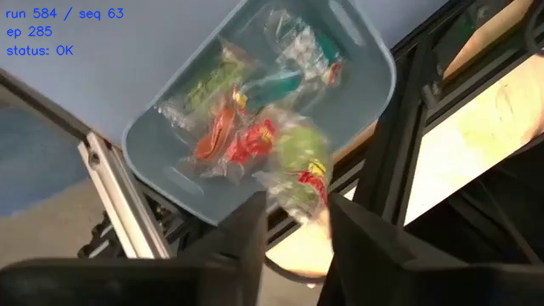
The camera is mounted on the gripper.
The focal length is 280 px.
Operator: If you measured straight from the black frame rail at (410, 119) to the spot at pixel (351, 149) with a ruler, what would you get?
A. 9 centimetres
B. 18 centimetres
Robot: A
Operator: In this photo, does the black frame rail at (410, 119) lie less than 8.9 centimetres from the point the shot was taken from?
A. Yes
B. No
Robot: B
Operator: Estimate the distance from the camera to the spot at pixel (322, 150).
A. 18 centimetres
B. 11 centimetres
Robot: B
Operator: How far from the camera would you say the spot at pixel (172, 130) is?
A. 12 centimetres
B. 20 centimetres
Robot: B
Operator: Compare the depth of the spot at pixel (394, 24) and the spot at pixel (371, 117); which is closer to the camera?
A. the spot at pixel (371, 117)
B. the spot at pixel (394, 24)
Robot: A
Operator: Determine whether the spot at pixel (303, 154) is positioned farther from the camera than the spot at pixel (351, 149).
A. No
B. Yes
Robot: A
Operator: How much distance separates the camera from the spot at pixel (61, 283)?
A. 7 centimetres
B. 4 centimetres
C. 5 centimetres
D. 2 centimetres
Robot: B
